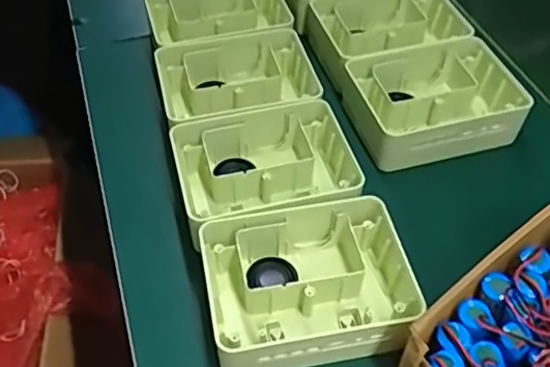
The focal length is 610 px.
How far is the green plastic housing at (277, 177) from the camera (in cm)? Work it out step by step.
Endpoints: (181, 191), (344, 135)
True size ≈ 14.5 cm
Size in the image = √((344 - 181)² + (191 - 135)²) = 172 px
Depth = focal length · true size / size in the image = 610 · 14.5 / 172 = 51.4 cm
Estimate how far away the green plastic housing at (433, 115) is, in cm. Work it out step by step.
Endpoints: (352, 123), (523, 86)
True size ≈ 16.4 cm
Size in the image = √((523 - 352)² + (123 - 86)²) = 175 px
Depth = focal length · true size / size in the image = 610 · 16.4 / 175 = 57.2 cm
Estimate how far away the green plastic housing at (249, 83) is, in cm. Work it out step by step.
Endpoints: (160, 89), (309, 59)
True size ≈ 14.5 cm
Size in the image = √((309 - 160)² + (89 - 59)²) = 152 px
Depth = focal length · true size / size in the image = 610 · 14.5 / 152 = 58.2 cm
